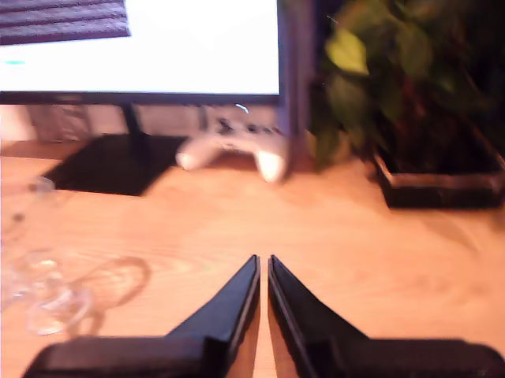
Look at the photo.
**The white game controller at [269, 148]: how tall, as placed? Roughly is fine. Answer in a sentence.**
Its top is 5 centimetres up.

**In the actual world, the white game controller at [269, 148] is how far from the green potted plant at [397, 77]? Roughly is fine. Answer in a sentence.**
That's roughly 17 centimetres.

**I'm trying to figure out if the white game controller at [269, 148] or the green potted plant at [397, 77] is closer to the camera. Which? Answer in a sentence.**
The green potted plant is closer.

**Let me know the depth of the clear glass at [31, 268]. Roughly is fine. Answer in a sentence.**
That's 36 centimetres.

